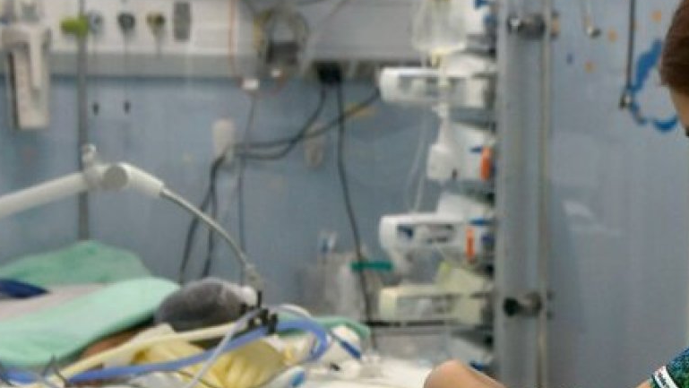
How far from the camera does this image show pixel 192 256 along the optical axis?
10.9 ft

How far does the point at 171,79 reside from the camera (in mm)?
3475

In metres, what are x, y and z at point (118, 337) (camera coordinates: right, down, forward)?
(-0.38, 0.24, 2.59)

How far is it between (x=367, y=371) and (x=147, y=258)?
1.00 meters

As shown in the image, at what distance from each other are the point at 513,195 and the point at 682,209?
82 cm

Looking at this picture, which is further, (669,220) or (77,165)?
(77,165)

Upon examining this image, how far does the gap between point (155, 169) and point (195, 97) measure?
0.61 ft

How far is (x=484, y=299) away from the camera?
315 cm

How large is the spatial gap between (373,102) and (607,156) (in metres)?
0.59

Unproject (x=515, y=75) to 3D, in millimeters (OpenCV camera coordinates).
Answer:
(361, -250, 3238)

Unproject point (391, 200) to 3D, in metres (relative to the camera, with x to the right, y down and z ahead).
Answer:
(0.10, 0.01, 3.31)

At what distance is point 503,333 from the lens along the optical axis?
3.09m

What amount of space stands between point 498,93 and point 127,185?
0.92 metres

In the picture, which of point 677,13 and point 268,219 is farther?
point 268,219

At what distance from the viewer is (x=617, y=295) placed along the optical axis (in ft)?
9.18

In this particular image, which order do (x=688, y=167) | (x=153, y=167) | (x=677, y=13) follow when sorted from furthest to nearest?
(x=153, y=167) > (x=688, y=167) > (x=677, y=13)

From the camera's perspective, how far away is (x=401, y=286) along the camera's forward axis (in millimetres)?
3131

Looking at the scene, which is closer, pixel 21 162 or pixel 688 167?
pixel 688 167

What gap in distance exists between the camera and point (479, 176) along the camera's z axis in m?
3.22

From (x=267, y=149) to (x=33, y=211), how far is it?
52 cm

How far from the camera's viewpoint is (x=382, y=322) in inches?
121

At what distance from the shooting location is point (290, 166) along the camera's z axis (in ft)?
11.2

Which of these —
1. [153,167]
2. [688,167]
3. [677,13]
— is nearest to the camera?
[677,13]
